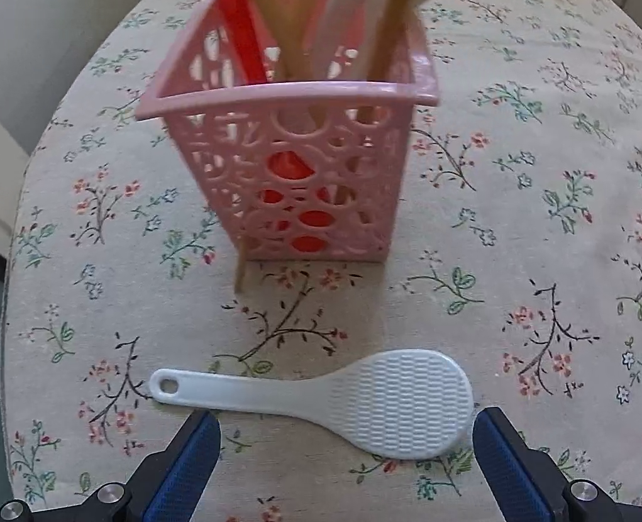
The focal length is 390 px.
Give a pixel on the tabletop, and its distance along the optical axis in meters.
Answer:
(630,195), 0.184 meters

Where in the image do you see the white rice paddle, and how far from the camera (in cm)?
[341,395], 15.0 cm

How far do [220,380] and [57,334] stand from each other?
10.3 cm

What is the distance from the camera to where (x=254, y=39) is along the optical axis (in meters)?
0.128

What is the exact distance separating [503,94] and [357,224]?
0.165 metres

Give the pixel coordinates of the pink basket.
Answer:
(293, 164)

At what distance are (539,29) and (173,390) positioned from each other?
1.310 ft

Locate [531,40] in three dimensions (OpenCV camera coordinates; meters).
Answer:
(0.175, -0.200, 0.262)

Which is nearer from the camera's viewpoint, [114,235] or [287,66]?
[287,66]

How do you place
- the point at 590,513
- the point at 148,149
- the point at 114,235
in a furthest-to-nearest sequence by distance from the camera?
the point at 148,149
the point at 114,235
the point at 590,513

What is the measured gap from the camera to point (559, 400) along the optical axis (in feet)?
0.459

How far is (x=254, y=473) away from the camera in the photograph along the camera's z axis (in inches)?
5.47

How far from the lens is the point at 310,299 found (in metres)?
0.171

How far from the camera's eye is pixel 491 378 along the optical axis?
0.148 meters

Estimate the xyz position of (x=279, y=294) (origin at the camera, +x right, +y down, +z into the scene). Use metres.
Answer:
(-0.019, 0.015, 0.173)

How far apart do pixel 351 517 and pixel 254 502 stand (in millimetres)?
40

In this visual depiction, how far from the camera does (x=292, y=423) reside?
14.8 cm

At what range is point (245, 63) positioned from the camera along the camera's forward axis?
0.132 metres

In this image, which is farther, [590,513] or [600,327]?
[600,327]

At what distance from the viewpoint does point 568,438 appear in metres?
0.132
